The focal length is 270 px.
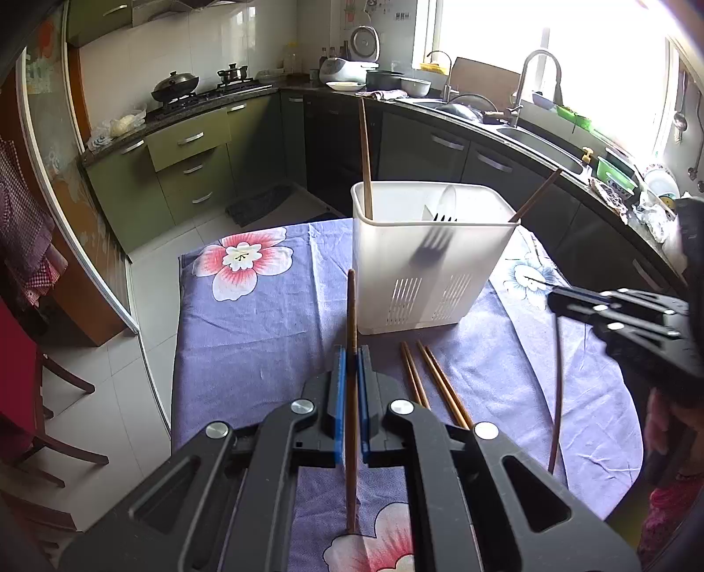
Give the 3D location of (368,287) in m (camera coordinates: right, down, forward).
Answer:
(0.017, 0.000, 0.242)

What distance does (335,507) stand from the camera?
0.186m

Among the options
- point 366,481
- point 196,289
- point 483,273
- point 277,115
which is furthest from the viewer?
point 277,115

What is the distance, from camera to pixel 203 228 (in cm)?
163.4

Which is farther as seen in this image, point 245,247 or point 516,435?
point 245,247

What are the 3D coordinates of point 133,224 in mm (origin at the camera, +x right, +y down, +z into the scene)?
(-1362, -404, 1267)

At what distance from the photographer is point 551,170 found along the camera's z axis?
1.867 ft

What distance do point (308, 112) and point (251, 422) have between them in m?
1.551

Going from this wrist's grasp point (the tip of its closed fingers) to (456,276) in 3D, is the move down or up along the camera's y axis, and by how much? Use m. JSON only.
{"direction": "up", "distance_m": 0.046}

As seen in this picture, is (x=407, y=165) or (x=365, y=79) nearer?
(x=407, y=165)

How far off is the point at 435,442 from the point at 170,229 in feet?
6.378

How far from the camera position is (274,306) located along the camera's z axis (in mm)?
336

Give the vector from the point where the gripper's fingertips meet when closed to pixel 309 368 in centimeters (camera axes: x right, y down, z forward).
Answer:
(-4.3, 5.1, 15.0)

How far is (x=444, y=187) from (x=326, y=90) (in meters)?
1.280

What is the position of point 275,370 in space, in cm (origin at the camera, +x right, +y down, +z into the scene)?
(-8.1, 9.0, 27.9)

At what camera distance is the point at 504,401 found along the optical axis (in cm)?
25.3

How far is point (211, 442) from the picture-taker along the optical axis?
6.1 cm

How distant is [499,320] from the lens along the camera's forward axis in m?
0.326

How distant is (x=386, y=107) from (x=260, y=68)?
4.982ft

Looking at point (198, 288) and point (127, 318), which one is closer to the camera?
point (198, 288)

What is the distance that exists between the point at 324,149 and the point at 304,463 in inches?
61.91

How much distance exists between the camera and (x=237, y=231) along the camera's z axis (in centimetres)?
162.1

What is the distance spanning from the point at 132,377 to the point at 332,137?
1577mm

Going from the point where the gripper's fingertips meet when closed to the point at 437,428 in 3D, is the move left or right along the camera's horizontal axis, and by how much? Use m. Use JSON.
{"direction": "right", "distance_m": 0.026}

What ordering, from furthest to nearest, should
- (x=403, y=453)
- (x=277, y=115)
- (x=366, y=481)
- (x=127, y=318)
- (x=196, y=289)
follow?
(x=277, y=115)
(x=127, y=318)
(x=196, y=289)
(x=366, y=481)
(x=403, y=453)

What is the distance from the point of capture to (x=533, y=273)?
391 mm

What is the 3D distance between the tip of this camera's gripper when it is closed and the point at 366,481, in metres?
0.163
